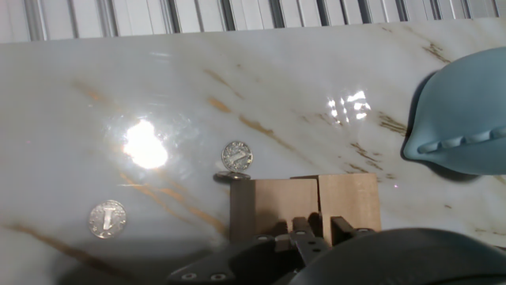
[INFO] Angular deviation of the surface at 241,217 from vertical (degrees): 3
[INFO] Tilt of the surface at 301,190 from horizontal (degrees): 2
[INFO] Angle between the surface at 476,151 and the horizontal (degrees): 80
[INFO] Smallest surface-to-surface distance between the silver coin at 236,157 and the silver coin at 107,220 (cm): 7.7
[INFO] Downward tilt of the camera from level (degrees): 69
